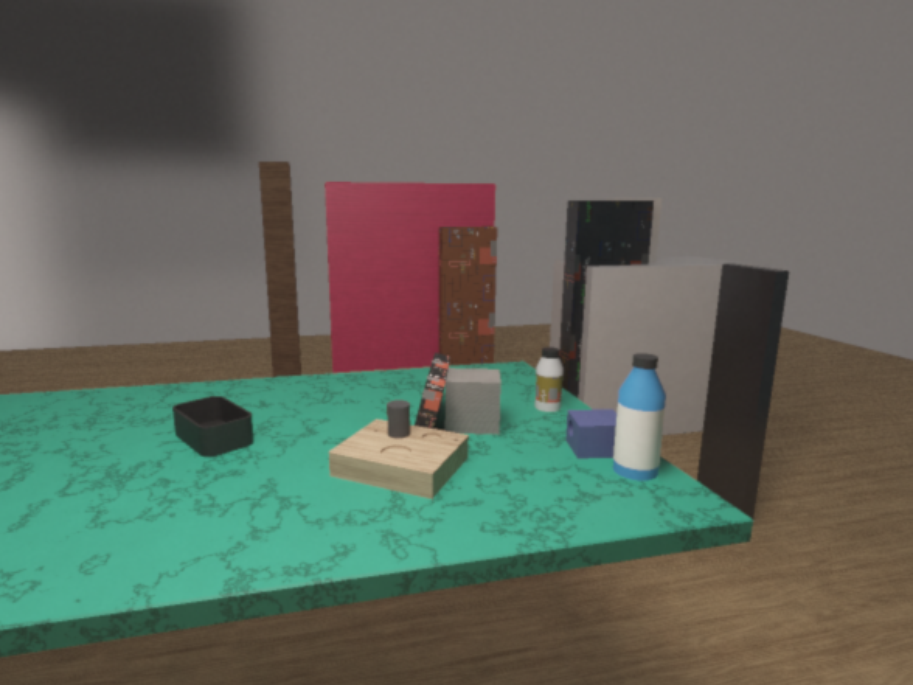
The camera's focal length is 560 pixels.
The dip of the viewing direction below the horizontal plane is 14°.
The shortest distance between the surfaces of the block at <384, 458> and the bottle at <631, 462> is 19.4 centimetres.
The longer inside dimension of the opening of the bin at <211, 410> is 12.1 centimetres.
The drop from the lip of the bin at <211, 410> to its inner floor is 4.0 centimetres.
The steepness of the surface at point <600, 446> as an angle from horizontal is 90°.
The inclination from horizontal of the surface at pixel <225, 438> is 90°.
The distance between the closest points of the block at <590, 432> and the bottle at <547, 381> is 12.0 centimetres.
